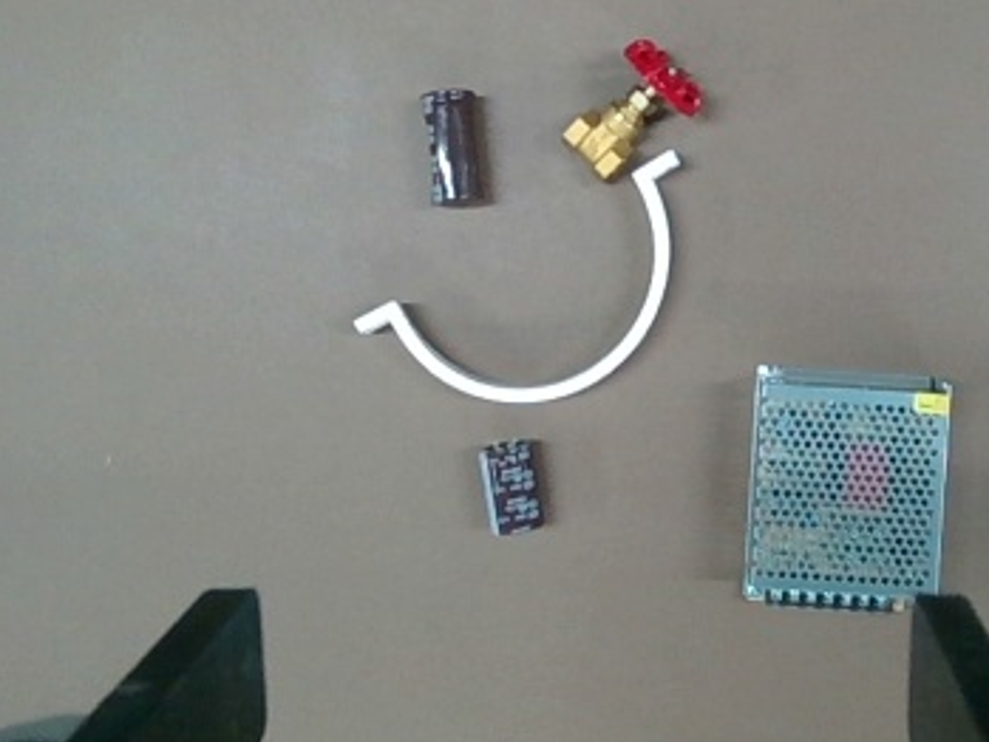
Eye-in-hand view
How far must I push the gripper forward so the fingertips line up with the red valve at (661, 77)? approximately 43.1 cm
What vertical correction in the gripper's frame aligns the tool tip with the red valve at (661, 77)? up: 11.0 cm
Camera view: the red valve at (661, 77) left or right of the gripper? right
